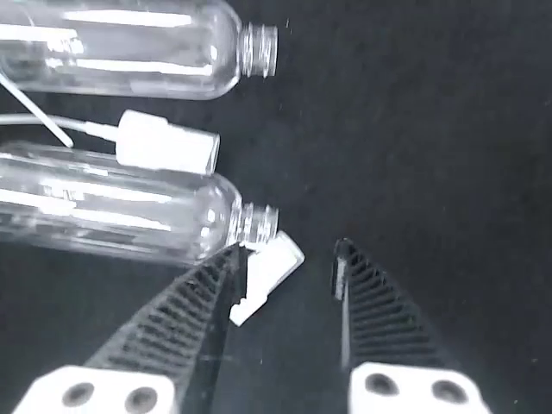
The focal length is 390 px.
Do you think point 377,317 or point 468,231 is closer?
point 377,317

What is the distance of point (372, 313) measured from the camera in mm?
99

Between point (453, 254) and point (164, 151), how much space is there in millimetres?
142

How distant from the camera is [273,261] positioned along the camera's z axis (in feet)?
0.596

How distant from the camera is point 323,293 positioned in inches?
7.22

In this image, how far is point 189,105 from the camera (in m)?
0.185

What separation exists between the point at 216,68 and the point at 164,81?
22 millimetres

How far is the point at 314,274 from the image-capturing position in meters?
0.184

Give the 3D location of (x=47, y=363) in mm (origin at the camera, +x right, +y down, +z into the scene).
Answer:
(-100, 72, 176)

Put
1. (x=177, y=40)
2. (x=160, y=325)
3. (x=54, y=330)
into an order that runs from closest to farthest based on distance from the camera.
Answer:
(x=160, y=325)
(x=177, y=40)
(x=54, y=330)

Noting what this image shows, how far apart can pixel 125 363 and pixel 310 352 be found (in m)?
0.113

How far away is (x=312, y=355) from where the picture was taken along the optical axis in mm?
181

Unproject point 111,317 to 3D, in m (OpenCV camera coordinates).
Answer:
(-0.072, 0.052, 0.179)

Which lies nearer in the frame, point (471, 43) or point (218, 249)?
point (218, 249)

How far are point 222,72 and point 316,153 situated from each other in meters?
0.057

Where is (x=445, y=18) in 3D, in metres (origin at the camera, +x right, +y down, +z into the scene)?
(0.087, -0.091, 0.194)

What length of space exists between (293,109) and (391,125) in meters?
0.048

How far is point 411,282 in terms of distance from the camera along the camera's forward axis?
7.28 inches

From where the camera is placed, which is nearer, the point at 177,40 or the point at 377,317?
the point at 377,317

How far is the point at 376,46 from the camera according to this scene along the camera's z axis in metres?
0.191

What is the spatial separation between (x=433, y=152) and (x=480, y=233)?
1.76 inches

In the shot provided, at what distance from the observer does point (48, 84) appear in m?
0.165

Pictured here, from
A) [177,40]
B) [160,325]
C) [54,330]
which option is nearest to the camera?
[160,325]
